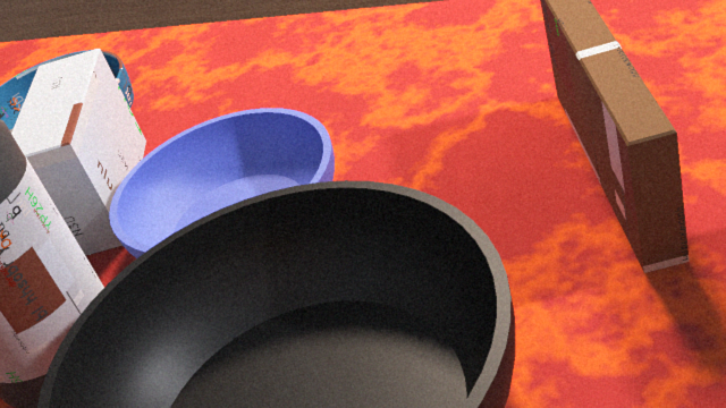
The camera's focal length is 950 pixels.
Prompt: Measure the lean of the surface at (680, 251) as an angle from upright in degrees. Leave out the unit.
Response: 0

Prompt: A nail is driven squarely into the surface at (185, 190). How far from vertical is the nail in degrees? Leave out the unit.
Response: 40

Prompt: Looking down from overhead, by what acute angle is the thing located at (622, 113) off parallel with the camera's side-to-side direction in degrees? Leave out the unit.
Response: 85

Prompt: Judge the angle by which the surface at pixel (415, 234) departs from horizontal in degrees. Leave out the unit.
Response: 77

